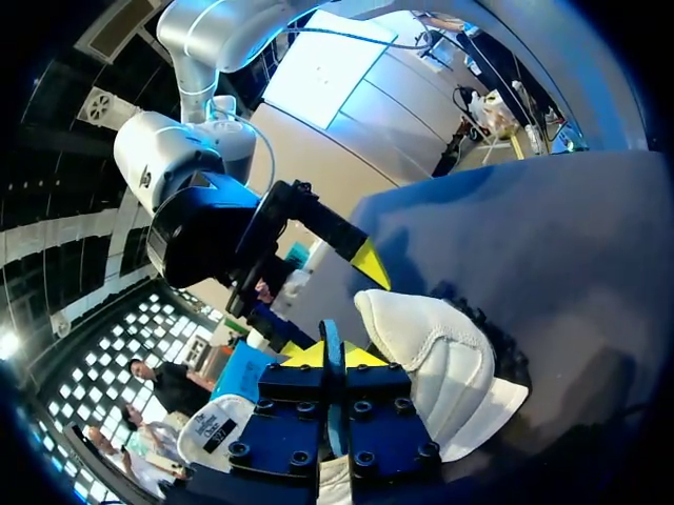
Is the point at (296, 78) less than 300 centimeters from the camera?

yes

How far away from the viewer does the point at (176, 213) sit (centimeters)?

10.4 centimeters

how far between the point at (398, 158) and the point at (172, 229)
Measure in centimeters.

222.0 centimeters

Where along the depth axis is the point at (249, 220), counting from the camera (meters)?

0.163 meters

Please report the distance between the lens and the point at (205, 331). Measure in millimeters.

4846 millimeters

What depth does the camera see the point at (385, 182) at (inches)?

79.3 inches

